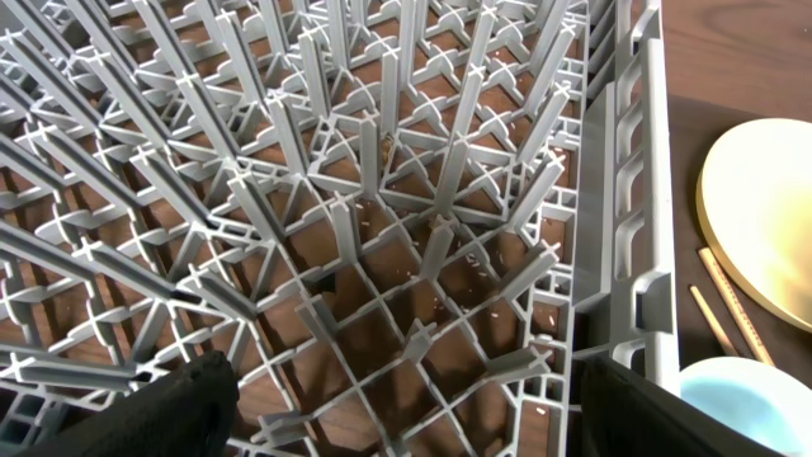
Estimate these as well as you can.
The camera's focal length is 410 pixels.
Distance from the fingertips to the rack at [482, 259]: 19 centimeters.
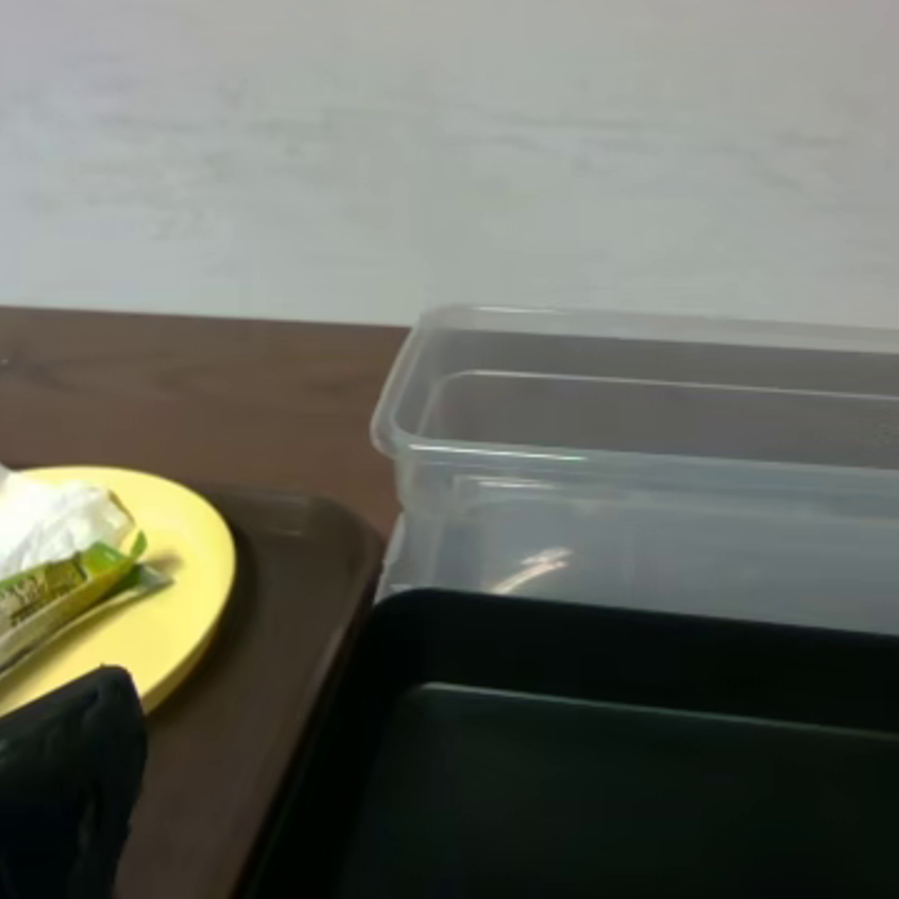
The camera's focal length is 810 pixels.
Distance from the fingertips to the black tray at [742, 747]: 23 centimeters.
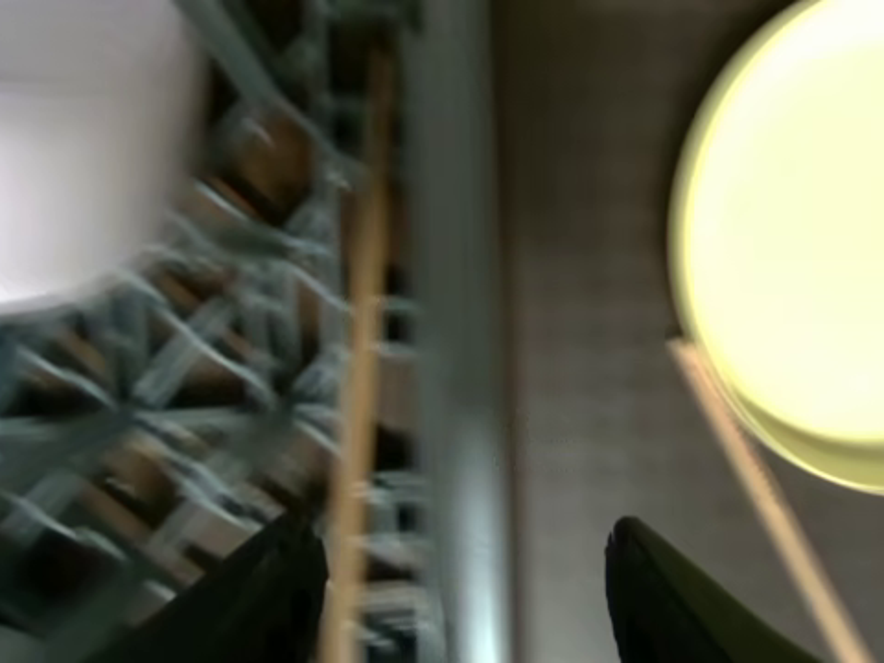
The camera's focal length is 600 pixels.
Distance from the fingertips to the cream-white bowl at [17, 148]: 11 centimeters.
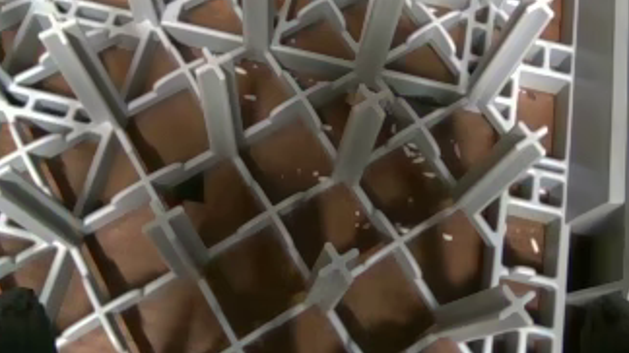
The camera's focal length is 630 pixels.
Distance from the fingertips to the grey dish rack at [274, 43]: 22 centimeters.
